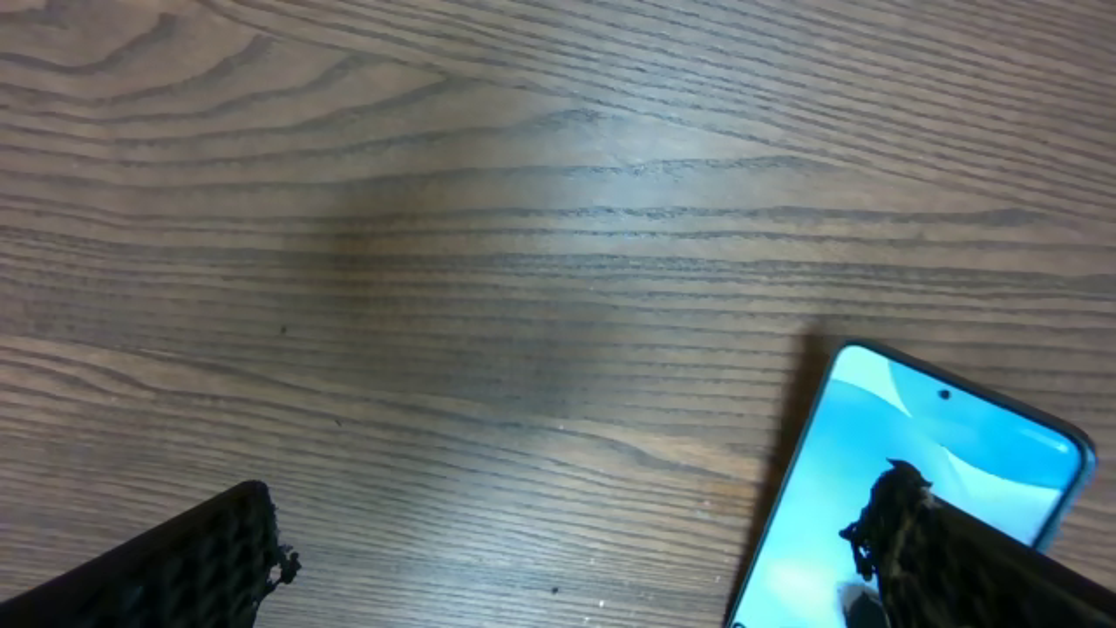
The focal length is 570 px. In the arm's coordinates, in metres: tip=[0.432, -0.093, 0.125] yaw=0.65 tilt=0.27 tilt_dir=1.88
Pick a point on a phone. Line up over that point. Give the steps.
Phone: pixel (1005, 459)
Spot straight below the gripper: (525, 337)
Offset right in the picture ≈ 0.171 m
Offset up in the picture ≈ -0.037 m
Picture right, in the arm's axes = (cos(yaw), sin(yaw)) = (cos(0.65), sin(0.65)) = (0.796, 0.605)
Picture up, in the arm's axes = (-sin(yaw), cos(yaw)) = (-0.605, 0.796)
Move = offset right × picture right + offset up × picture up = 0.171 × (0.796, 0.605) + (-0.037) × (-0.605, 0.796) = (0.159, 0.074) m
Goal = tip + move = (0.432, -0.093) + (0.159, 0.074) = (0.591, -0.019) m
Length of the move = √(0.159² + 0.074²) = 0.175 m
Lined up before moving (within 0.02 m)? 0.175 ≥ 0.02, so no
